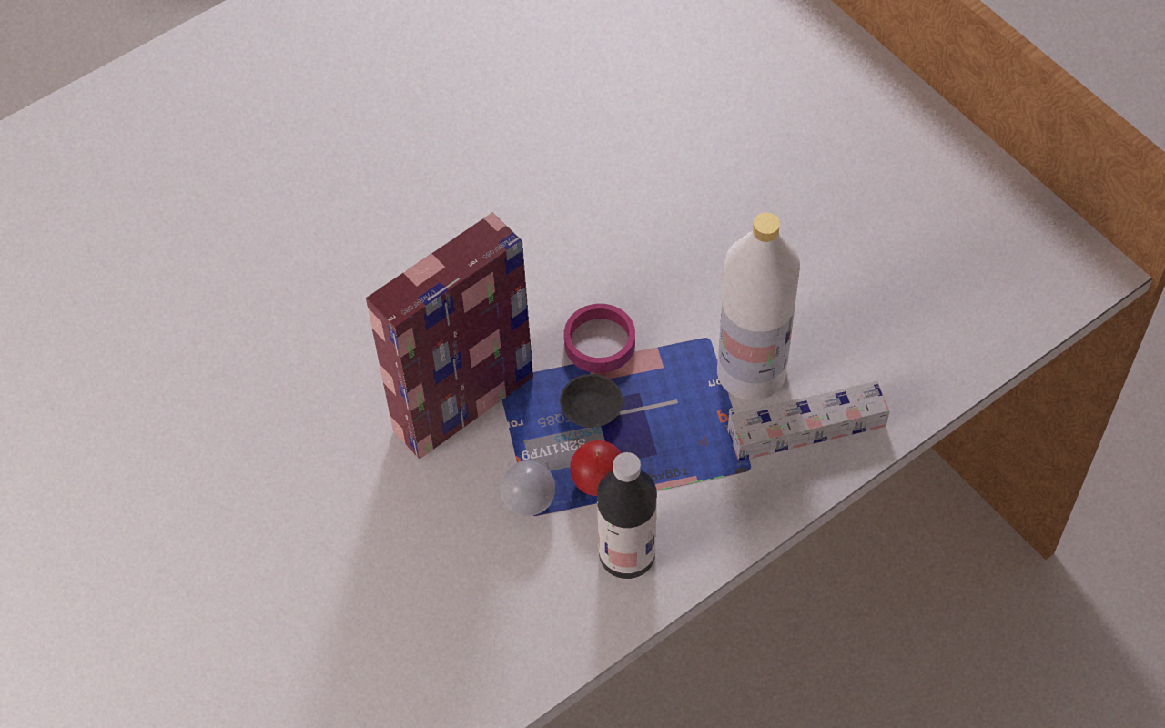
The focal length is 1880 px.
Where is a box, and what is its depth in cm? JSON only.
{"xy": [453, 334], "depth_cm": 218.5}
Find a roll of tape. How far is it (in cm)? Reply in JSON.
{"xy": [599, 314], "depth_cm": 243.3}
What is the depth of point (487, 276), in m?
2.149
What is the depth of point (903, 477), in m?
3.212
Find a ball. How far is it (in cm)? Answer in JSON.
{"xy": [528, 488], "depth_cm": 223.6}
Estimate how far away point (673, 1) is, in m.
2.746
